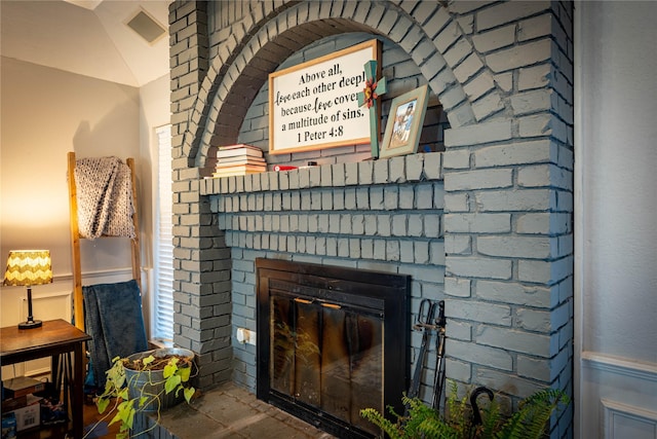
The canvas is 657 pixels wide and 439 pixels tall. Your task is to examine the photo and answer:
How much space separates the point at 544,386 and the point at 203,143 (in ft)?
7.35

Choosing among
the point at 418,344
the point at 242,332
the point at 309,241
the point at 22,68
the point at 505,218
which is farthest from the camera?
the point at 22,68

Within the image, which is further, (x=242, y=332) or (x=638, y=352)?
(x=242, y=332)

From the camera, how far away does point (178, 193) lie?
108 inches

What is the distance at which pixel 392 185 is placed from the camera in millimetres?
1768

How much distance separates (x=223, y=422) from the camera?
223 cm

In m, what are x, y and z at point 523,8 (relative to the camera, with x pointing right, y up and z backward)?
(0.65, 0.71, -1.37)

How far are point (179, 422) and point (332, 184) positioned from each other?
157cm

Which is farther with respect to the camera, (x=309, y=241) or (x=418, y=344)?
(x=309, y=241)

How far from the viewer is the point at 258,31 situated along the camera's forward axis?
2303 millimetres

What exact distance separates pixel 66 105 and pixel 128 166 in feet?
2.23

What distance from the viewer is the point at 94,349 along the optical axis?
3.30 metres

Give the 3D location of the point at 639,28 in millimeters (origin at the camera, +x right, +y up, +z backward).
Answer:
(1093, 672, -1436)

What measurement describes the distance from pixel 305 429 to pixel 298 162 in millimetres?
1458

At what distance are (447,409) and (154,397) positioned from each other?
1667mm

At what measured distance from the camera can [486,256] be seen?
145 centimetres

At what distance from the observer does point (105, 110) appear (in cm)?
370

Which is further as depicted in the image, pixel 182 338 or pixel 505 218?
pixel 182 338

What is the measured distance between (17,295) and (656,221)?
13.3 feet

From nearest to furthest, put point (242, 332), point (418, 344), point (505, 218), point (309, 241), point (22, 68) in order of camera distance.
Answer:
point (505, 218)
point (418, 344)
point (309, 241)
point (242, 332)
point (22, 68)

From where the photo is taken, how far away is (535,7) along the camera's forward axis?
1.35 m

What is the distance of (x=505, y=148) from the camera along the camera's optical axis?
140 centimetres

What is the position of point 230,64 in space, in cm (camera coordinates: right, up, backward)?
(-59, 94, -246)
